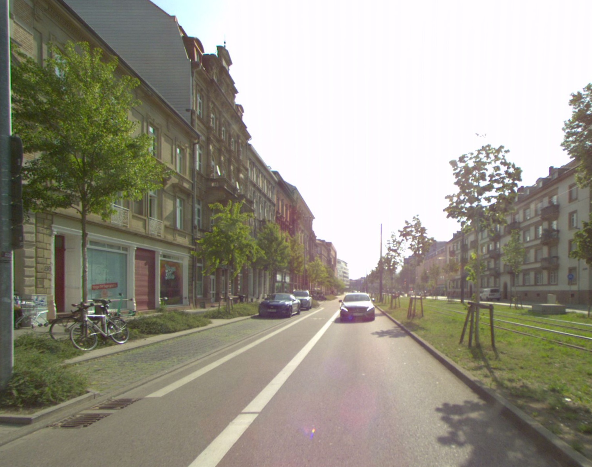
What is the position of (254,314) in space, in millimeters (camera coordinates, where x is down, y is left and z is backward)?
(4770, 2330, -21037)

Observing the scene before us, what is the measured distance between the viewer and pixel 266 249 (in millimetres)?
29112

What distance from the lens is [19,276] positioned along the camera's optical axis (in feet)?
46.1

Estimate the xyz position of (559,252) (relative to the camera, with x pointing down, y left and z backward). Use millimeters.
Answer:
(1970, -31708, -38303)

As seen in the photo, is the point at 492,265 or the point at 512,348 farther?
the point at 492,265

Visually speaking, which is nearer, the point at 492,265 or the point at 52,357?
the point at 52,357

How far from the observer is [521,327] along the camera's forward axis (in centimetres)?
1301

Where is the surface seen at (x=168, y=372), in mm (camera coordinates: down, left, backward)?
(3010, 2682, -7850)

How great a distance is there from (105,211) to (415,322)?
11859mm

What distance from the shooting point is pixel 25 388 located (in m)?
5.51

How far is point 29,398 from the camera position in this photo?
212 inches

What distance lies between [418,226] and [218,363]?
12.8 m

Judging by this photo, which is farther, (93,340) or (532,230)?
(532,230)

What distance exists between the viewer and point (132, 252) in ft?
65.9

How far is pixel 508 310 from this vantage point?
75.9 feet

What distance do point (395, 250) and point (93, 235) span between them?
19.3 meters

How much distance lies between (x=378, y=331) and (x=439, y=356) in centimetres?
571

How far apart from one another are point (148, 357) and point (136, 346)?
1424 millimetres

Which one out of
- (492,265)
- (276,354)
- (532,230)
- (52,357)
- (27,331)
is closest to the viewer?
(52,357)

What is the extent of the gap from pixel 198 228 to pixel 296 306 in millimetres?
9559

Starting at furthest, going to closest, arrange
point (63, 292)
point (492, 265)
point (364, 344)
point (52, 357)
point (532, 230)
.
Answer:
point (492, 265), point (532, 230), point (63, 292), point (364, 344), point (52, 357)

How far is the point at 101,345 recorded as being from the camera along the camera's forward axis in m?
9.72

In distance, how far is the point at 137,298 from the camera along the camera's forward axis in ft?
66.9
